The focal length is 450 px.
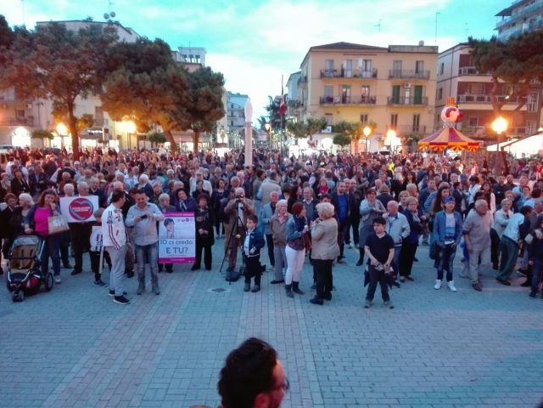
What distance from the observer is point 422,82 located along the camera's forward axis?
49.0 metres

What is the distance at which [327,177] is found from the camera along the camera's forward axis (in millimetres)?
13336

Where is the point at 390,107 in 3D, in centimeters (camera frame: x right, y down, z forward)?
(1325, -1071, 4966)

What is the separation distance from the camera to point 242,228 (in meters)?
8.71

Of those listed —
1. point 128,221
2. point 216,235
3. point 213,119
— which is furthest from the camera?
point 213,119

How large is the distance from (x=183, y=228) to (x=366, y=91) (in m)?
44.3

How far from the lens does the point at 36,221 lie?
7.93 metres

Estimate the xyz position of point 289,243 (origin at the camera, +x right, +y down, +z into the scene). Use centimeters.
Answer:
(31, 68, 765)

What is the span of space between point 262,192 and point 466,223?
4.74 meters

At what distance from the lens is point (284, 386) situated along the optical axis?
1.85 m

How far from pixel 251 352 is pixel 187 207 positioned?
24.8ft

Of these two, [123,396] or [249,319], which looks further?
[249,319]

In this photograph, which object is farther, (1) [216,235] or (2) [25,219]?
(1) [216,235]

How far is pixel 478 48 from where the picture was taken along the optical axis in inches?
1252

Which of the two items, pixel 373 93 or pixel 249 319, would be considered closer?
pixel 249 319

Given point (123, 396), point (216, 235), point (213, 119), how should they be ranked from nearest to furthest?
point (123, 396) → point (216, 235) → point (213, 119)

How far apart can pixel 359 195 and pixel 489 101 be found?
4217 centimetres

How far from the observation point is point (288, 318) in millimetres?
6809

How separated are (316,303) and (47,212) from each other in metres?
5.04

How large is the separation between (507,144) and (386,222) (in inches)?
490

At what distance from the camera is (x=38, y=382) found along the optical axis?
496 cm

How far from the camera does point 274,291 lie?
8.07 m

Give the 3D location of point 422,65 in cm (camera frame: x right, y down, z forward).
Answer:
(1641, -1502, 4866)
